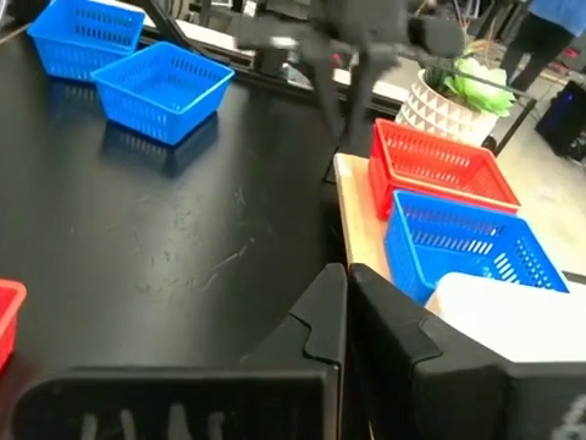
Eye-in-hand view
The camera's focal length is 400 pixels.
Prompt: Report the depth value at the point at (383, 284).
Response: 9.0cm

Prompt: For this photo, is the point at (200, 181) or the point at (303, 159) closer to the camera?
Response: The point at (200, 181)

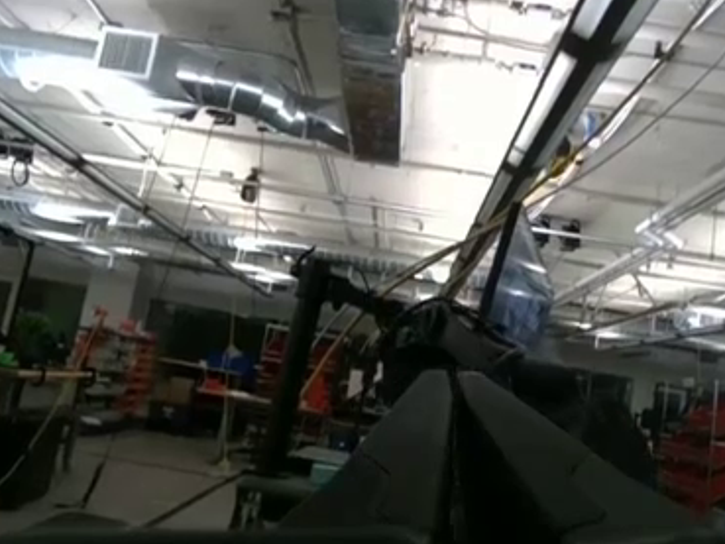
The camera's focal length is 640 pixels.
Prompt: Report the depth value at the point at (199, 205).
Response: 547.3cm

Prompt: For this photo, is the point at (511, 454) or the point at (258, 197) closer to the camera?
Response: The point at (511, 454)

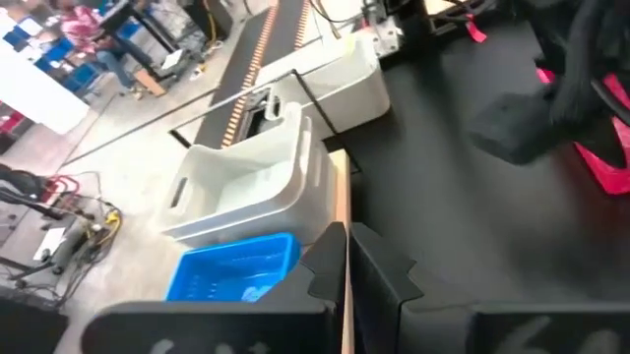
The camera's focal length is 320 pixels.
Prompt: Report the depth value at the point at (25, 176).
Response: 292.4cm

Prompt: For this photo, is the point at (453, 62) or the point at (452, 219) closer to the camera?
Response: The point at (452, 219)

